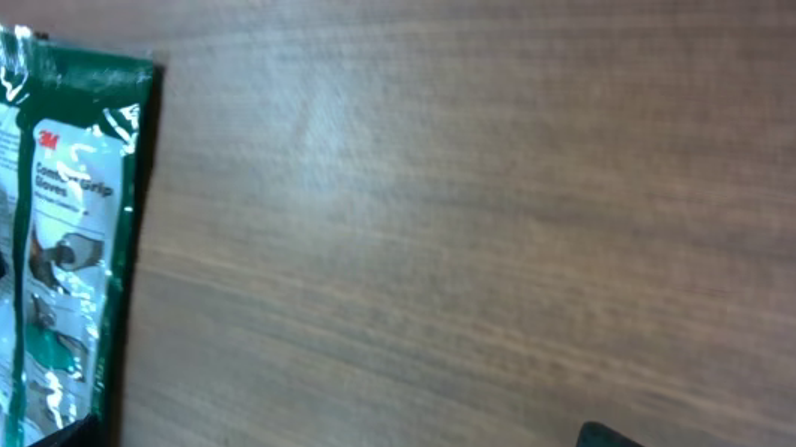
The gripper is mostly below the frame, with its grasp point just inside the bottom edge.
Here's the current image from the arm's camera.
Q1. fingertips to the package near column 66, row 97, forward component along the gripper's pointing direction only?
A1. About 19.7 cm along the axis.

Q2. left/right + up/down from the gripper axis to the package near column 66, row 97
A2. Move 14.6 cm to the left and 4.7 cm up.

